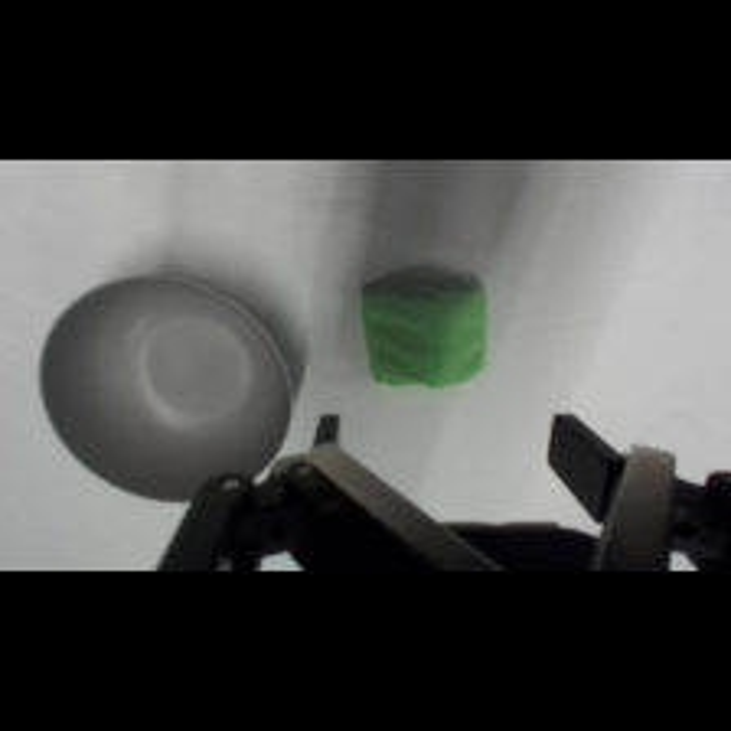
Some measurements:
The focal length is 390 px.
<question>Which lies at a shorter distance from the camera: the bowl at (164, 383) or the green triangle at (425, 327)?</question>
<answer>the green triangle</answer>
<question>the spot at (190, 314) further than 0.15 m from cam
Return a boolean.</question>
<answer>true</answer>
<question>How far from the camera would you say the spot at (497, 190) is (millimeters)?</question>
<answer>312 mm</answer>
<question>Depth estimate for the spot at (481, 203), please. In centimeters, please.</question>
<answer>31.5 cm</answer>
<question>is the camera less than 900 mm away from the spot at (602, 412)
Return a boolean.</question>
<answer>true</answer>
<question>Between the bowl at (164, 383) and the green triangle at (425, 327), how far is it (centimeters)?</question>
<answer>22.9 cm</answer>
